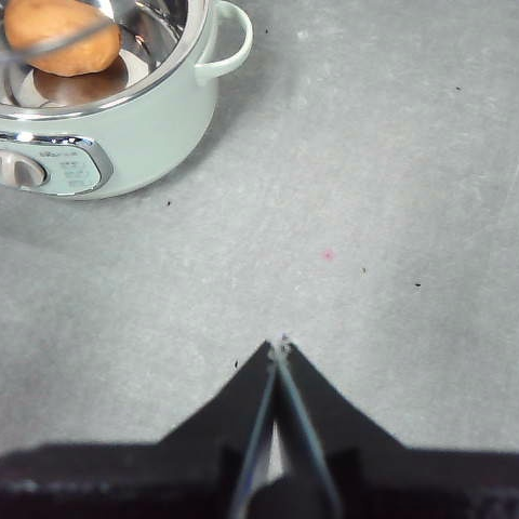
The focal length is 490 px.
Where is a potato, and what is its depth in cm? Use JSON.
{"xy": [34, 22], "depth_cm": 38.8}
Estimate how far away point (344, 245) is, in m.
0.474
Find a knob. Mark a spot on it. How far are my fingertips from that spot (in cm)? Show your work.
Where the fingertips would meet: pixel (281, 352), depth ≈ 13.4 cm
Knob: pixel (17, 170), depth ≈ 36.3 cm
Forward = object depth - fingertip depth = 36.3 - 13.4 = 22.9 cm
Right of the fingertips ≈ -19.6 cm
Down from the fingertips ≈ -9.1 cm
Total distance = √(forward² + right² + down²) = √(22.9² + (-19.6)² + (-9.1)²) = 31.5 cm
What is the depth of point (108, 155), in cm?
38.2
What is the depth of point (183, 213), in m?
0.467
